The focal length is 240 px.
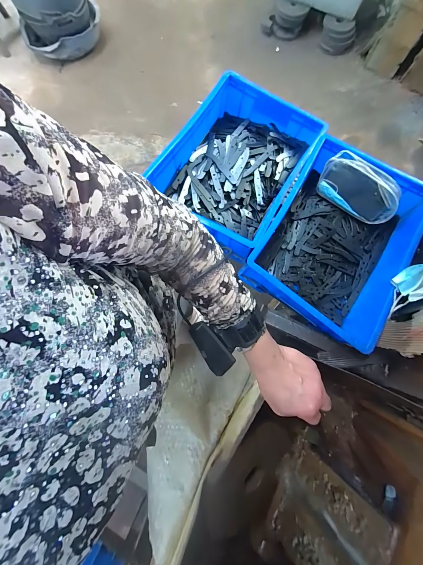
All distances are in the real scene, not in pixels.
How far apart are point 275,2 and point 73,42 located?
1.440m

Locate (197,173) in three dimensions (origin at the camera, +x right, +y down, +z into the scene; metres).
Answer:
(-0.035, -0.294, 0.618)

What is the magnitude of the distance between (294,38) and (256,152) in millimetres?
1879

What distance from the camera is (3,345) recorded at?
129 millimetres

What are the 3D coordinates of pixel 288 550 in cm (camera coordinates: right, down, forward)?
(13.7, 45.5, 45.8)

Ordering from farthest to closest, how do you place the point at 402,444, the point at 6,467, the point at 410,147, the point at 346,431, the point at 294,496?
1. the point at 410,147
2. the point at 346,431
3. the point at 294,496
4. the point at 402,444
5. the point at 6,467

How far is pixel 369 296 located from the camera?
60.3 centimetres

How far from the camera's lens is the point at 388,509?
0.389 meters

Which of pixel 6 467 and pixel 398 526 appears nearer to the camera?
pixel 6 467

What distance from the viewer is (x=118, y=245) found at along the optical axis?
19.5 cm

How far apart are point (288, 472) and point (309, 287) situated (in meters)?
0.382

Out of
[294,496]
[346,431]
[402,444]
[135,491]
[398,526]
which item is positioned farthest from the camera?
[135,491]

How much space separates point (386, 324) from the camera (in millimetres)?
474

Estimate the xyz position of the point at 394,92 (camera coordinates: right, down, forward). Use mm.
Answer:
(1210, -1254, 1414)

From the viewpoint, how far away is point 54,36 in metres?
1.417

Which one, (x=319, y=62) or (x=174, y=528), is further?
(x=319, y=62)

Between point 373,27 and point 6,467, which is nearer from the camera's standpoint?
point 6,467

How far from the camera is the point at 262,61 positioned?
1695 mm

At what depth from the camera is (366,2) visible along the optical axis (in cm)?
144.2

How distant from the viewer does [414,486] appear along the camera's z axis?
0.343 m

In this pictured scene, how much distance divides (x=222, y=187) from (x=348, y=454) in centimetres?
67.5

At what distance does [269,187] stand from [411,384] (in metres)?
0.515

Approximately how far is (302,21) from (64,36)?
1621 mm
